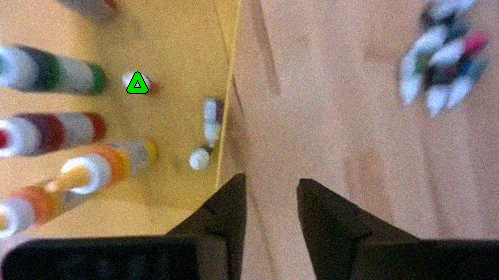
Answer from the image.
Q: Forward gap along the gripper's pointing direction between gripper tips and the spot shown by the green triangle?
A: approx. 12.8 centimetres
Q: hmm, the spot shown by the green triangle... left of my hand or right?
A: left
